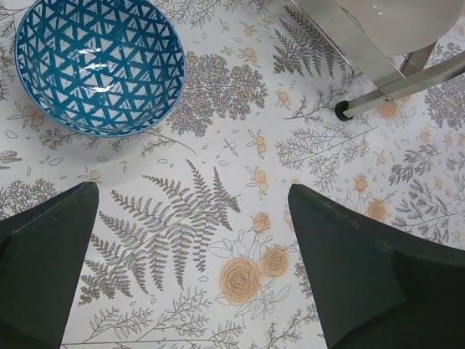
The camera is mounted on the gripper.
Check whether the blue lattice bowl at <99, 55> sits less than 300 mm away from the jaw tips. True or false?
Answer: True
